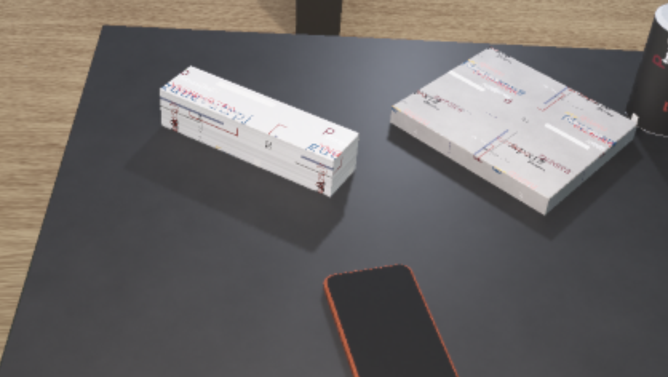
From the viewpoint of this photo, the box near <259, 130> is 83.3cm away.
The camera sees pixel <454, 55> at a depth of 102.1cm.
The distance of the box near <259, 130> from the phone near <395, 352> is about 24.1cm.
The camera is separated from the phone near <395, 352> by 70.1cm.
